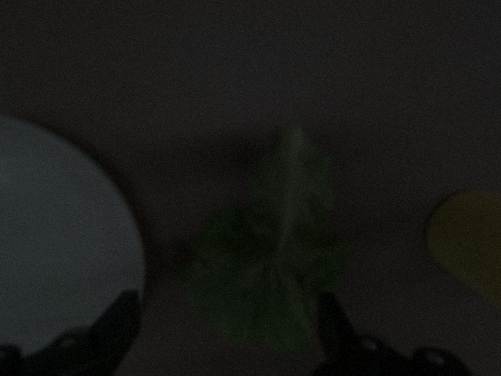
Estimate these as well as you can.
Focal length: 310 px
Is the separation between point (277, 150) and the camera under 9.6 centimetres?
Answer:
no
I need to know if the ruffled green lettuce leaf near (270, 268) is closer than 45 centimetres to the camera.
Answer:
yes
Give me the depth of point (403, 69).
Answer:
About 20.3 centimetres from the camera.
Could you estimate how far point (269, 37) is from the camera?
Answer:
That's 19.8 centimetres.
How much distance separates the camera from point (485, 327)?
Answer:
25.1 centimetres from the camera.
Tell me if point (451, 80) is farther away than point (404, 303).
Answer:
no
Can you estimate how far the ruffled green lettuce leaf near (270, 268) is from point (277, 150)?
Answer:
Somewhere around 8.3 centimetres.
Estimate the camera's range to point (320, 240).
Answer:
The depth is 22.0 centimetres.
